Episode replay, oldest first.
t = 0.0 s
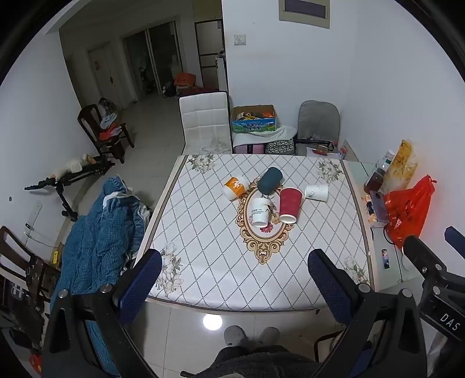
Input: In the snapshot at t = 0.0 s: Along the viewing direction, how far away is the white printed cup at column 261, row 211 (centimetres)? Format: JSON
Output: {"estimate_cm": 62.1}
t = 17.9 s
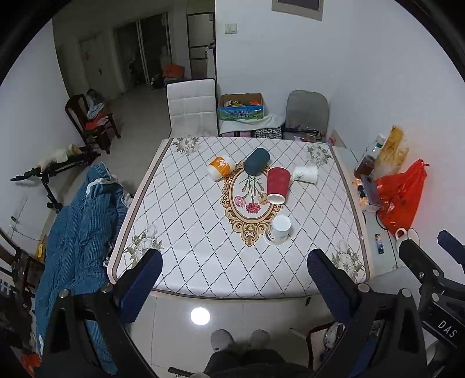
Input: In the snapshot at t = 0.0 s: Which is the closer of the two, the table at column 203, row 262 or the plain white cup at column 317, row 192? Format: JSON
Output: {"estimate": "table"}
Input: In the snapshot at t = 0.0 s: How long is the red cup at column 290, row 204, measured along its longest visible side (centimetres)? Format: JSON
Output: {"estimate_cm": 13.3}
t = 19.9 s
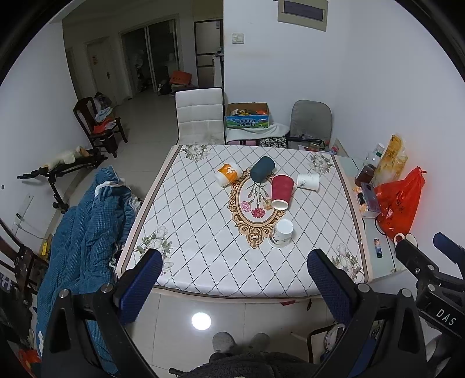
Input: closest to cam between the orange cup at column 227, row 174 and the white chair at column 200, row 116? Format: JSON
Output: {"estimate": "orange cup"}
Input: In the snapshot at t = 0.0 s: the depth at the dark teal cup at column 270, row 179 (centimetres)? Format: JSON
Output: {"estimate_cm": 70.5}
